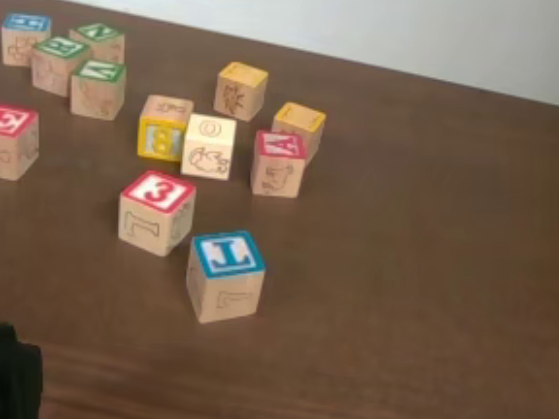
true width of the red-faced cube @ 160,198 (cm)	3.9
